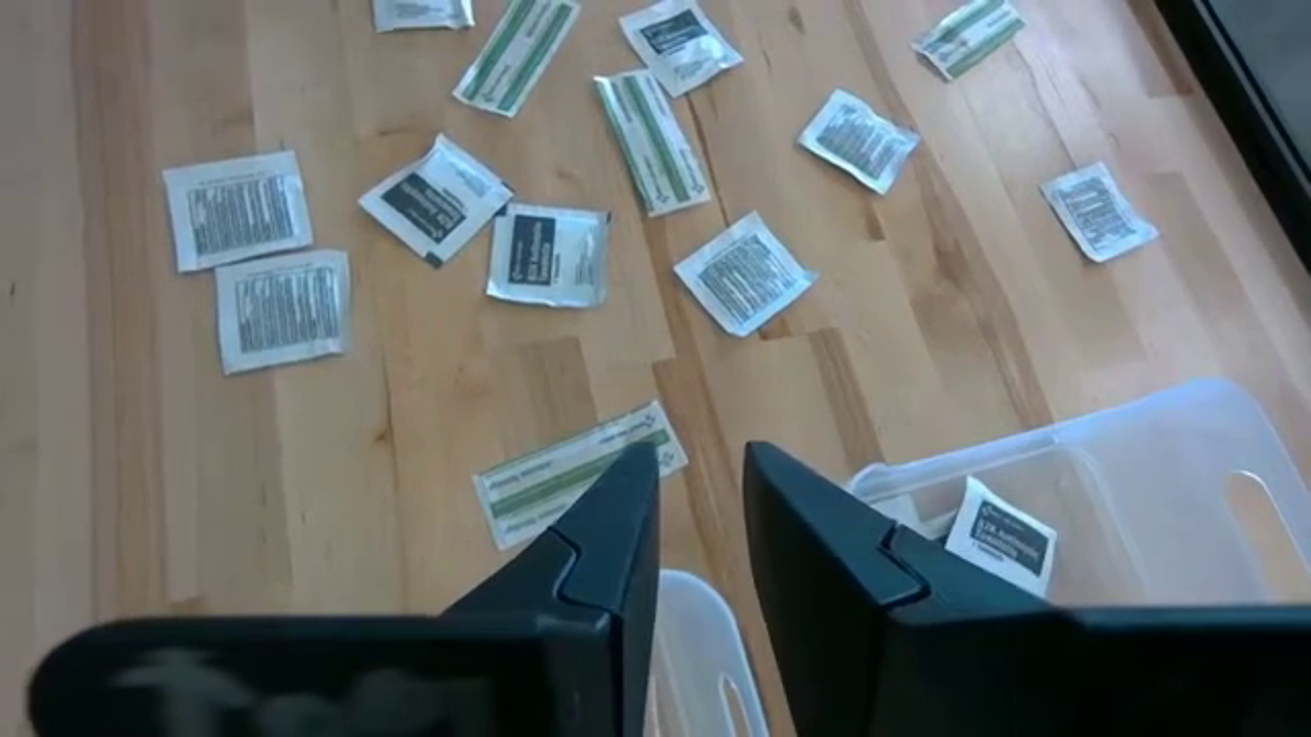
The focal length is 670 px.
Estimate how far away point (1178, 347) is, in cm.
37.0
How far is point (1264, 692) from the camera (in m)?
0.035
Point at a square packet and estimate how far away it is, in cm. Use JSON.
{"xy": [1000, 537], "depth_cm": 30.2}
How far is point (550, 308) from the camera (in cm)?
31.6
